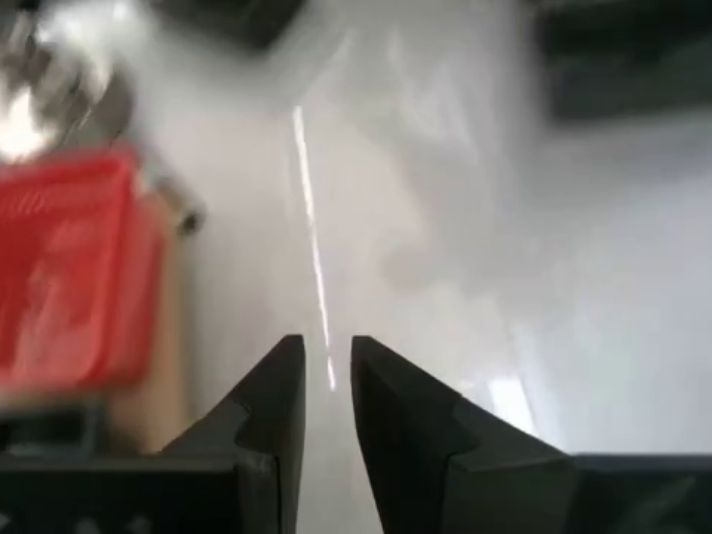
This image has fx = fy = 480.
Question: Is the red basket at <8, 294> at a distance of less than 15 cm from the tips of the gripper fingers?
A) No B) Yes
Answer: A

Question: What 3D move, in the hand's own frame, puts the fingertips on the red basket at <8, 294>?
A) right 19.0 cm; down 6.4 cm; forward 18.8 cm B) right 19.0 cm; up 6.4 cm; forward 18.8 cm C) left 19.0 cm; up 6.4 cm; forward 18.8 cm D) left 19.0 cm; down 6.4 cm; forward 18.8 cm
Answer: D

